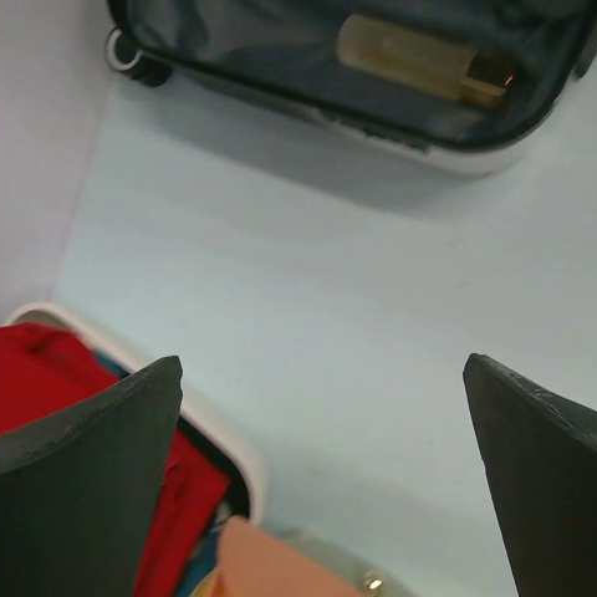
1. Tell me whether the jaws would still fall short of the luggage @ column 449, row 149 once pushed 0.4 meters along their axis. (yes/no)
No
2. do i go right to grab the tub @ column 243, row 454? (yes/no)
No
3. How far forward is the tub @ column 243, row 454, measured from the fingertips along where the gripper points?
Roughly 0.097 meters
4. Need the left-right offset of the luggage @ column 449, row 149 wrt the fingertips.
Right 0.091 meters
